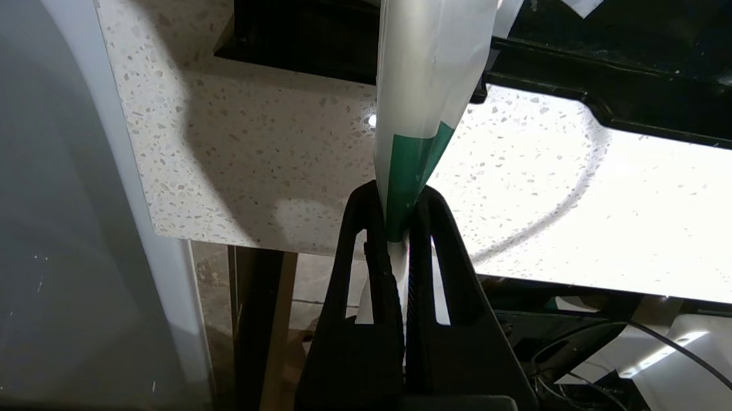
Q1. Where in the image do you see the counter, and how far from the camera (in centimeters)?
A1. (257, 165), 23.1 cm

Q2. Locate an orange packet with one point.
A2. not in this picture

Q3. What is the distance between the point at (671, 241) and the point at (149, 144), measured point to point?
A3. 33.2 cm

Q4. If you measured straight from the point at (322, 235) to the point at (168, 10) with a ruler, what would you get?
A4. 15.4 cm

